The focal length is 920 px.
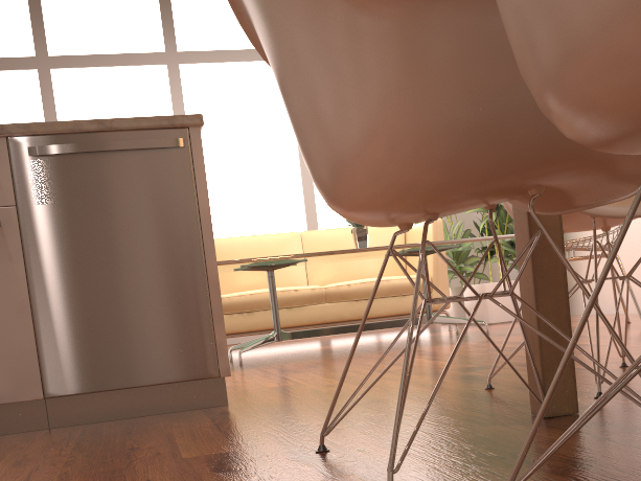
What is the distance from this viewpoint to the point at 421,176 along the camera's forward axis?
1407 mm

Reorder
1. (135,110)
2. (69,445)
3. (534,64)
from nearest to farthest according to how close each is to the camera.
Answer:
(534,64), (69,445), (135,110)

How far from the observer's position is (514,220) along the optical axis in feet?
6.39

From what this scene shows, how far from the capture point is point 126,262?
286 centimetres

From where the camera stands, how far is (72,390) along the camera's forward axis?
9.17 feet

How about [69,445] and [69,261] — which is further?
[69,261]

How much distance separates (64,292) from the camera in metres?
2.82

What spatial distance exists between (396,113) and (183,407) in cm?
173

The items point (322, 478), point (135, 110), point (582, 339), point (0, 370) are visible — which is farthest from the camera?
point (135, 110)

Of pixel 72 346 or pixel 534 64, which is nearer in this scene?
pixel 534 64

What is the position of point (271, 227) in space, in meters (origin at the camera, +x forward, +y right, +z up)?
(8.15, -0.42, 0.10)

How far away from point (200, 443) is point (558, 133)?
111 centimetres

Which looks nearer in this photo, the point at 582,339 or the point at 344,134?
the point at 344,134

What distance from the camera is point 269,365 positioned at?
476cm

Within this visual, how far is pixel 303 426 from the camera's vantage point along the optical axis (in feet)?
7.15

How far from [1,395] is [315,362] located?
2062 mm

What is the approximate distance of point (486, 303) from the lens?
22.3 feet

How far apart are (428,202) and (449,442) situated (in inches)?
19.9

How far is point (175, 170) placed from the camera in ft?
9.56

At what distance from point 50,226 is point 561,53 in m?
2.20

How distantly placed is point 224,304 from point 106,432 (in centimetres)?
363

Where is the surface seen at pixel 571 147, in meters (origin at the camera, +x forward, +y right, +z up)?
(1.43, 0.38, 0.14)

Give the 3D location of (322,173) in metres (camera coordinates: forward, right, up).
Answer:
(1.53, 0.00, 0.11)
